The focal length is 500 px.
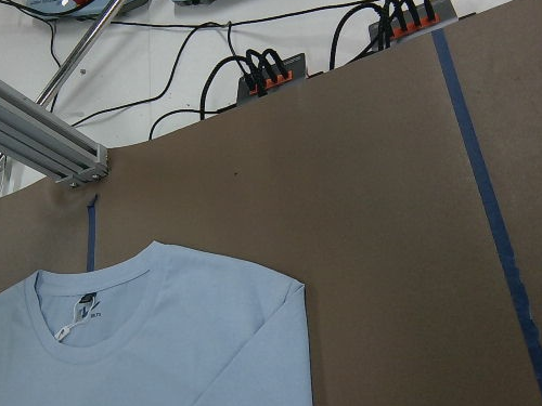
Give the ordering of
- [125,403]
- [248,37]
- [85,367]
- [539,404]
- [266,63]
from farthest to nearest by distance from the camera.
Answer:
[248,37] > [266,63] > [85,367] > [125,403] > [539,404]

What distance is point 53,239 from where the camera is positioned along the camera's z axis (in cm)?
57.3

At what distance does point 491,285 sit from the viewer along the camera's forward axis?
37.2cm

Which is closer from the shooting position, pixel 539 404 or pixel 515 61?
pixel 539 404

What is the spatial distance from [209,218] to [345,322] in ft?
0.562

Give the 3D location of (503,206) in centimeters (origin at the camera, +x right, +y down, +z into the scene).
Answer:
(17.7, 0.3, 38.9)

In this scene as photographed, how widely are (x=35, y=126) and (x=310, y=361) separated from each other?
336 millimetres

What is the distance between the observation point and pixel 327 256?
0.432 meters

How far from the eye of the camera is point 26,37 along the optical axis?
0.949 m

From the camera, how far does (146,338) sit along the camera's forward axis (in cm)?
47.4

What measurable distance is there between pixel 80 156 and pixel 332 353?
0.332 meters

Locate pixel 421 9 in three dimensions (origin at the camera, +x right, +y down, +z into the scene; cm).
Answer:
(16.7, -21.7, 57.3)

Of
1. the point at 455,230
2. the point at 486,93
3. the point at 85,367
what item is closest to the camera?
the point at 455,230

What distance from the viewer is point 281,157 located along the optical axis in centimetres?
48.8

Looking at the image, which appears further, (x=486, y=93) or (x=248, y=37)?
(x=248, y=37)

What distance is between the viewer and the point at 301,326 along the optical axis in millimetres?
412

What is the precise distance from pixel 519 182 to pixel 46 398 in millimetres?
482

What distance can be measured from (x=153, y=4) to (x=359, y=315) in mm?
645

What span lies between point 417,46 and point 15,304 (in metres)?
0.509

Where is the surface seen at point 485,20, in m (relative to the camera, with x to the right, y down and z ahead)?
(0.188, -0.161, 0.451)

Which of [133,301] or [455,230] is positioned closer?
[455,230]

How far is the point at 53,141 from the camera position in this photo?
498 mm

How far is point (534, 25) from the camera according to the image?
1.416ft
